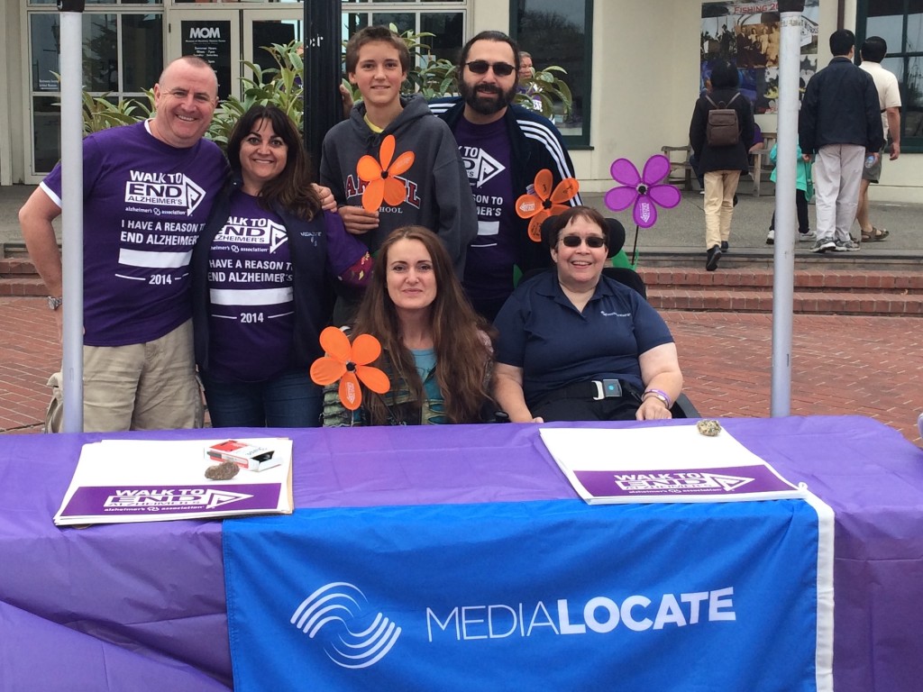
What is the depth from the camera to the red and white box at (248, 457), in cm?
268.9
